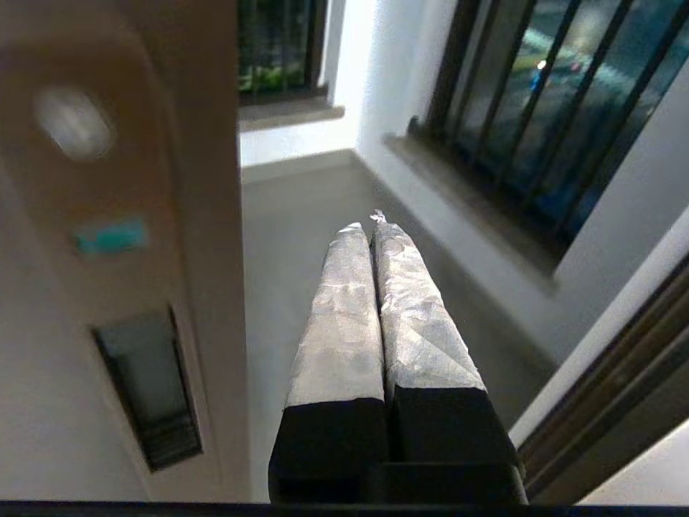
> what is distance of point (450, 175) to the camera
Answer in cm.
Around 177.0 centimeters.
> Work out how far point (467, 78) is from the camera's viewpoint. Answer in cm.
The camera is 169.3 centimeters from point (467, 78).
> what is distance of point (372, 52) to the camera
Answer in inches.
Roughly 76.9 inches from the viewpoint.
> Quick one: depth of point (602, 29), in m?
That's 1.263 meters.
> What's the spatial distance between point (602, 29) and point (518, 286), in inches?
Just about 30.3 inches.
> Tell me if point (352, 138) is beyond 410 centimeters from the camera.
No
